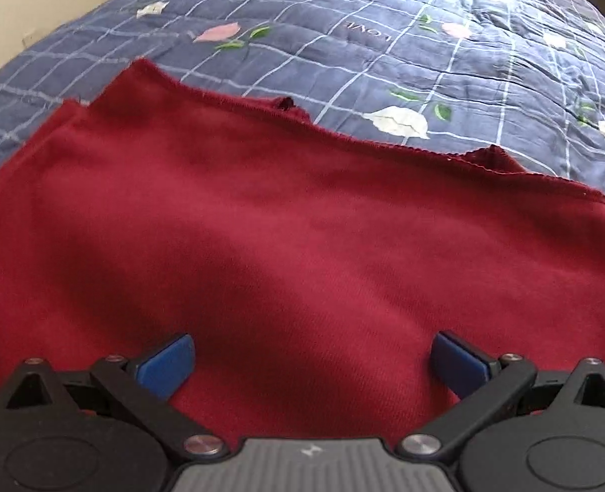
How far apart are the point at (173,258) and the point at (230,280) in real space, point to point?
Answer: 3.1 cm
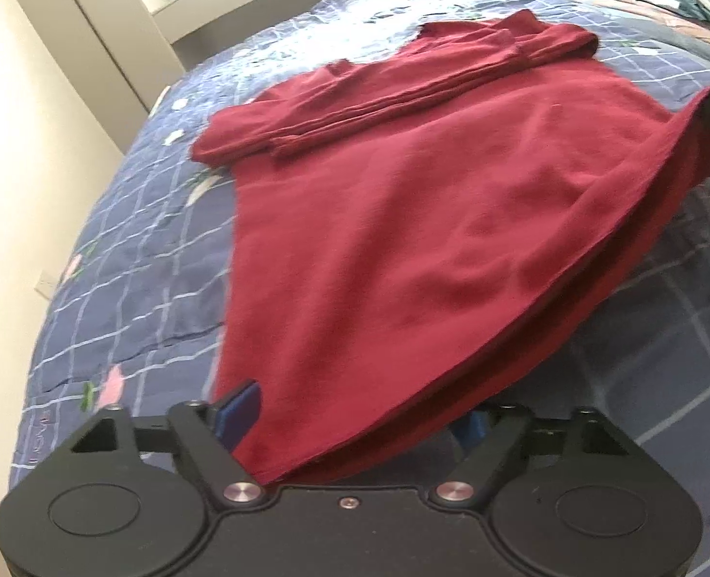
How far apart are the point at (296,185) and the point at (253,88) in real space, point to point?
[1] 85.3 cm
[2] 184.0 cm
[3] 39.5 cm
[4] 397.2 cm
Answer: 3
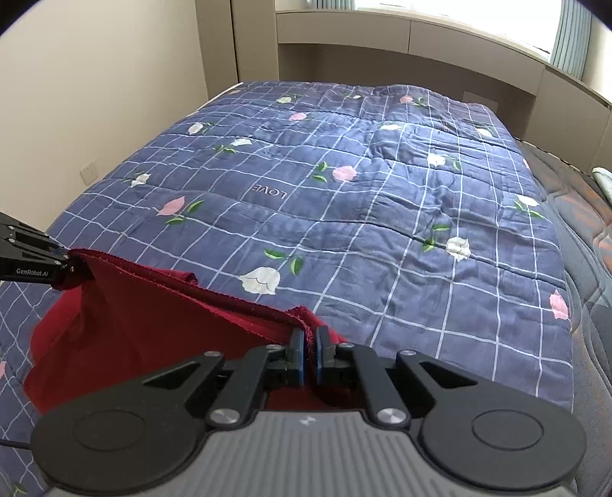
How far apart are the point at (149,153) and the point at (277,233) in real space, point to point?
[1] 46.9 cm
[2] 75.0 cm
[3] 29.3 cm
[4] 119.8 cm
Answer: 1
